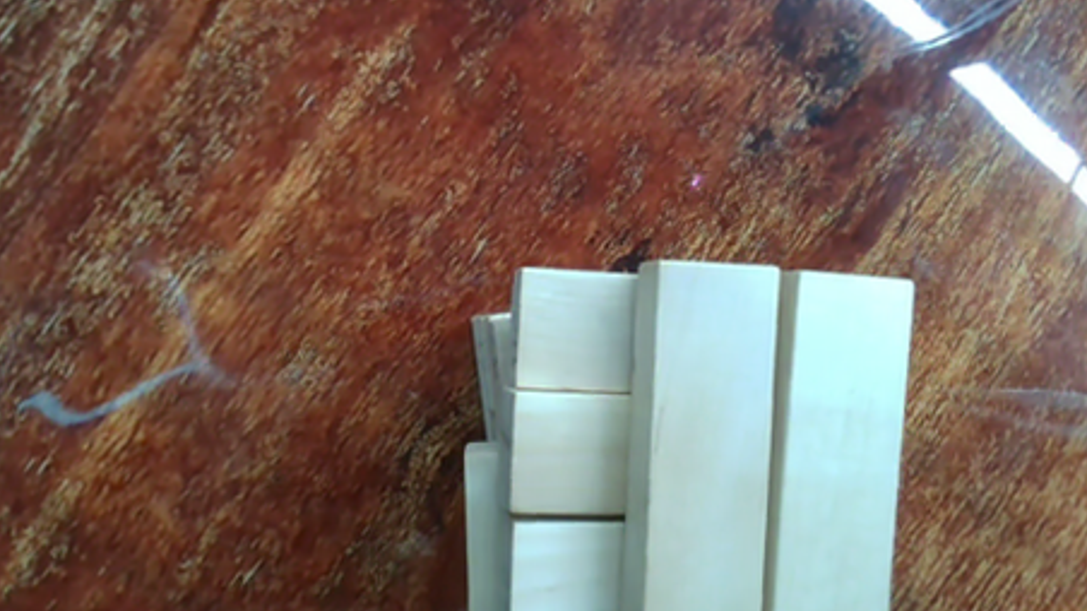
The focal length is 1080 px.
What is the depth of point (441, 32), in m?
0.304
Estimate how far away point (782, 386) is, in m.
0.220
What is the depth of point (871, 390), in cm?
22.0
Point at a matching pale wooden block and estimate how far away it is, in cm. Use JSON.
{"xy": [842, 345], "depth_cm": 21.8}
